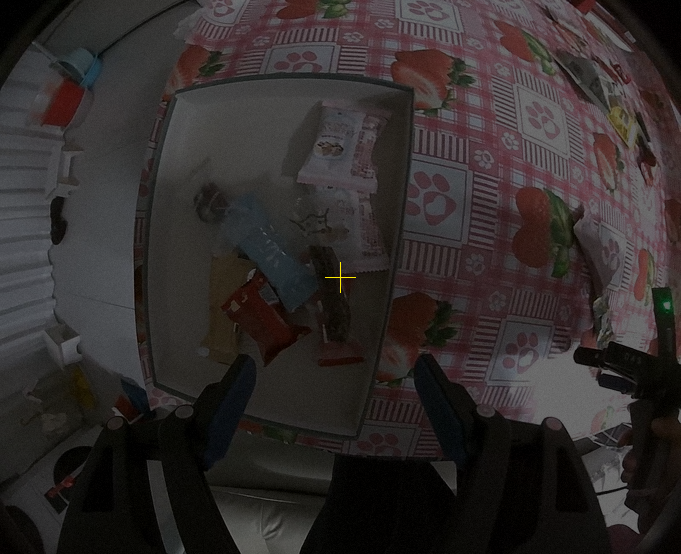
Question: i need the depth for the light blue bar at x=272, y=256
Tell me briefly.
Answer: Approximately 19.7 cm.

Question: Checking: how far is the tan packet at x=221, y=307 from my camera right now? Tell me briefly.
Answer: I'd say 20.9 cm.

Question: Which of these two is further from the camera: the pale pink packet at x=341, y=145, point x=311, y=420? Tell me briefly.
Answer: Point x=311, y=420, by depth.

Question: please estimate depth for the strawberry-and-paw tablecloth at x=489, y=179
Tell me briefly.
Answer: It's 19.0 cm away.

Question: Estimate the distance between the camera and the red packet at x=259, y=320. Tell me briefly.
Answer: Its depth is about 20.2 cm.

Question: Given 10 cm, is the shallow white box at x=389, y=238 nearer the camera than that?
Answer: no

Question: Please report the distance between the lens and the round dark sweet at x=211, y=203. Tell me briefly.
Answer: Approximately 18.6 cm.

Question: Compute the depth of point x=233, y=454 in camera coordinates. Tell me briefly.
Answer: Close to 57.6 cm.

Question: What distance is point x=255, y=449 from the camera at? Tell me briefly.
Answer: Point x=255, y=449 sits about 57.6 cm away.

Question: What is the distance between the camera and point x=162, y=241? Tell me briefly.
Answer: About 21.2 cm.

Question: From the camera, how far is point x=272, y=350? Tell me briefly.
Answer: About 19.8 cm.

